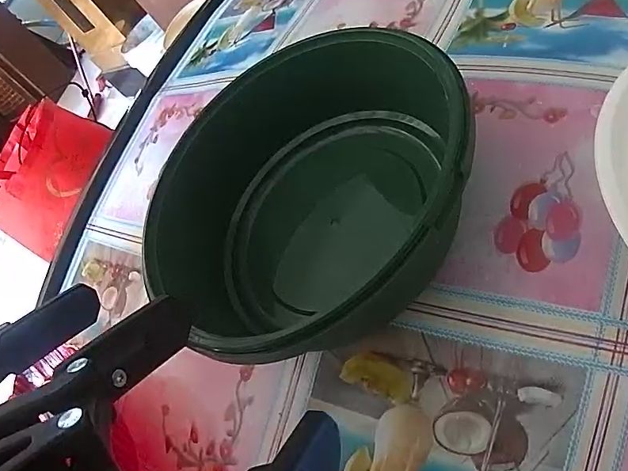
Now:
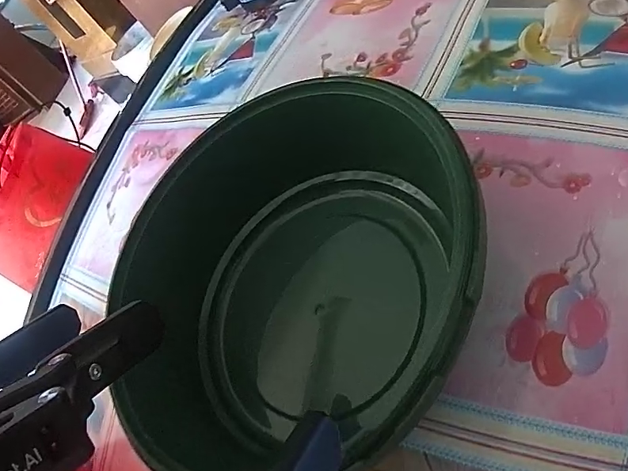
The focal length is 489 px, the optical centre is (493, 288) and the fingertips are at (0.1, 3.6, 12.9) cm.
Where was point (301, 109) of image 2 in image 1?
[321, 59]
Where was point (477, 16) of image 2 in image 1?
out of view
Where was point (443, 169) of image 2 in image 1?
[442, 89]
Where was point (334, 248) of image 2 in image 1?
[347, 174]
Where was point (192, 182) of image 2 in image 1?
[219, 128]
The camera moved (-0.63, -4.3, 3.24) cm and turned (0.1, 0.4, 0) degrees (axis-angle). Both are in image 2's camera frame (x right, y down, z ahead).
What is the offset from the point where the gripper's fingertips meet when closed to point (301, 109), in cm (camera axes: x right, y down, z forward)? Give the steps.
Match in image 1: (321, 59)
Lens distortion: too large to triangulate
Depth ≈ 19.0 cm
Right of the camera ≈ -8.3 cm
Down from the camera ≈ -7.7 cm
From the fingertips = (right, down, depth) - fingertips = (-8.3, -7.7, 19.0) - (0.1, 3.6, 12.9) = (-8.4, -11.3, 6.1) cm
Is that point where the fingertips would close? no
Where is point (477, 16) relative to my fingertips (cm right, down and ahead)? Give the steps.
Match in image 1: out of view, so can't triangulate
Depth ≈ 26.4 cm
Right of the camera ≈ -1.0 cm
Down from the camera ≈ -16.5 cm
From the fingertips = (right, down, depth) - fingertips = (-1.0, -16.5, 26.4) - (0.1, 3.6, 12.9) = (-1.1, -20.1, 13.5) cm
Is that point where the fingertips would close? no
